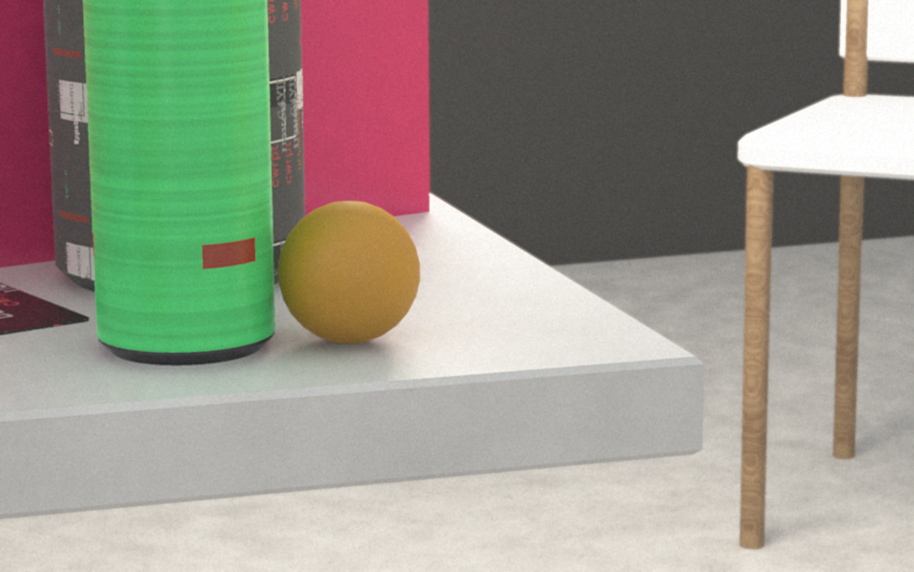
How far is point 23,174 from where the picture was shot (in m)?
0.80

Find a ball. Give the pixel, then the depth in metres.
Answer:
(348, 272), 0.662 metres

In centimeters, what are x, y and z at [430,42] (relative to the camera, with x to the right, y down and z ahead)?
(-4.5, -41.5, 388.2)

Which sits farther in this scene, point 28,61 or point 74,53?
point 28,61

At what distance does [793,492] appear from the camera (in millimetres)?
2745

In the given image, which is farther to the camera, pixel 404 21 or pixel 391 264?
pixel 404 21

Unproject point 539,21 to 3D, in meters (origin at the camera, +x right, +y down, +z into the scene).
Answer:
(0.143, -0.459, 3.942)

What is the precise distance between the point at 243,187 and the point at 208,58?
1.55 inches

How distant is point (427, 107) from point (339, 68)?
0.04 m

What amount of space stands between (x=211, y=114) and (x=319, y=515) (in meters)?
2.05

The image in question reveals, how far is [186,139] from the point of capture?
2.111ft

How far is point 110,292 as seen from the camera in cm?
66.1

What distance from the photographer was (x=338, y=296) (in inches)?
26.12

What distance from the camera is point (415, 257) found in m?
0.68

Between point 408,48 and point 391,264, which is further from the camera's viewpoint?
point 408,48

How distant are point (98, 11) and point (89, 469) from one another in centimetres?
13.0

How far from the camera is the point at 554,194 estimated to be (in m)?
4.02

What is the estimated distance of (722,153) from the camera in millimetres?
4116
